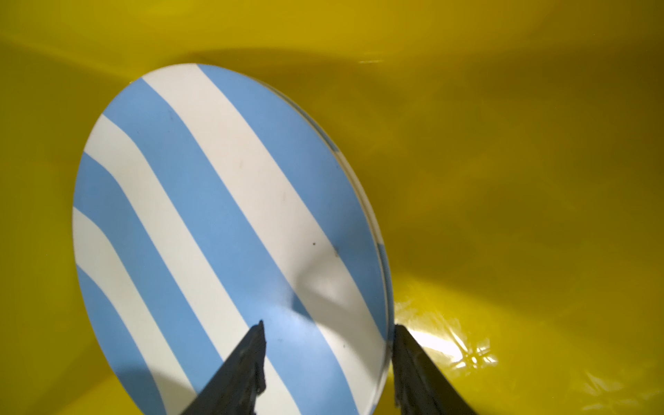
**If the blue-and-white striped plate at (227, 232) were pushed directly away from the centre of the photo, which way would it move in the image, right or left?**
left

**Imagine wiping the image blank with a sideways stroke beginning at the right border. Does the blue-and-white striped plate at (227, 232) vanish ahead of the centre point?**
no

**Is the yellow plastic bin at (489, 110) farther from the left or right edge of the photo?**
left

